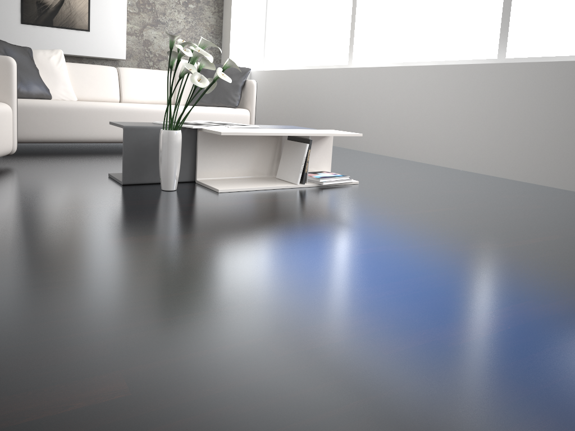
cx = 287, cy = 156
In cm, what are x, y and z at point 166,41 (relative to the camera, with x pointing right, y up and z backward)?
(-168, 159, -685)

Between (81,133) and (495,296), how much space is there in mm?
3374

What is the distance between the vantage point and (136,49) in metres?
6.65

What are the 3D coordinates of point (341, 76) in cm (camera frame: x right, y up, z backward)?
(60, 88, -545)

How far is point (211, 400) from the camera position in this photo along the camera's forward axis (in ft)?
2.71

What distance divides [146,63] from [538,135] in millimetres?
5043

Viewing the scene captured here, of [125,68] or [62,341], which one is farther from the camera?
[125,68]

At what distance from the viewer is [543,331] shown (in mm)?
1160

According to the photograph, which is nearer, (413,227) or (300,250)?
(300,250)

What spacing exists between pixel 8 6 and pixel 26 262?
522 centimetres

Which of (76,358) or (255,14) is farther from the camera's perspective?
(255,14)

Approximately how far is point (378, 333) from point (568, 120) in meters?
2.89

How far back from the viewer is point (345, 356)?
1.00 metres

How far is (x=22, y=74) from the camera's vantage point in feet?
12.5

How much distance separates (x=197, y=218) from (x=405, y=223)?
89 cm

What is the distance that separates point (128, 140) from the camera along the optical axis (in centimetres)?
258

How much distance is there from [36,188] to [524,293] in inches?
84.3

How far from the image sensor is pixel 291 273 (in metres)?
1.44

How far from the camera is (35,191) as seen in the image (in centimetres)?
233

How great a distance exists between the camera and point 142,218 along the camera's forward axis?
197cm

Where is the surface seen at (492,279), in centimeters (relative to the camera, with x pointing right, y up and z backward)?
(62, -37, -150)

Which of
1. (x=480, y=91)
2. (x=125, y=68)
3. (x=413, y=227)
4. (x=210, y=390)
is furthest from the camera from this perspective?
(x=125, y=68)

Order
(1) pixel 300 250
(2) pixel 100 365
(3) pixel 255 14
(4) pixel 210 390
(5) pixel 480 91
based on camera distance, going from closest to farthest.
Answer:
1. (4) pixel 210 390
2. (2) pixel 100 365
3. (1) pixel 300 250
4. (5) pixel 480 91
5. (3) pixel 255 14
